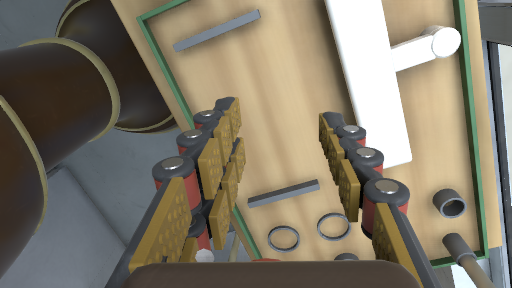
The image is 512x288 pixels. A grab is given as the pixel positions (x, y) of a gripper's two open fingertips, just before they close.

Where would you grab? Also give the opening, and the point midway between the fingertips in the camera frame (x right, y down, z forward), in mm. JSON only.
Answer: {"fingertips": [[210, 15], [223, 46]], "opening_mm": 31, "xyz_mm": [-38, -111, 299]}

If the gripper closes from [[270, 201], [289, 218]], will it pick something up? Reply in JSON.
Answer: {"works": false, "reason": "finger_hits_object"}

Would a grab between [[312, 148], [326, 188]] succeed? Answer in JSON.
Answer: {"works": false, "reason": "slips"}

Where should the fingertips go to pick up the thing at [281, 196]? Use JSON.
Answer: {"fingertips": [[278, 181], [287, 202]]}

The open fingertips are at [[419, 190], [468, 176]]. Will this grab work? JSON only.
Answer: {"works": false, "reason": "slips"}

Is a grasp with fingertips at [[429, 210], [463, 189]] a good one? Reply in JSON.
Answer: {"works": true}

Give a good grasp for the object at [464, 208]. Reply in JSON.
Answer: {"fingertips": [[427, 211], [467, 188]]}

